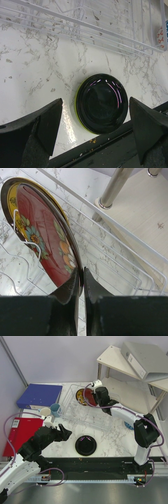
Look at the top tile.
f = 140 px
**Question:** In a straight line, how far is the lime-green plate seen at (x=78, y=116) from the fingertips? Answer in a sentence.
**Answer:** The lime-green plate seen at (x=78, y=116) sits 169 mm from the gripper's fingertips.

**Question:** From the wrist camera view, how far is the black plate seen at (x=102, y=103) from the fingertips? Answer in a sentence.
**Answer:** From the end effector fingertips to the black plate seen at (x=102, y=103) it is 208 mm.

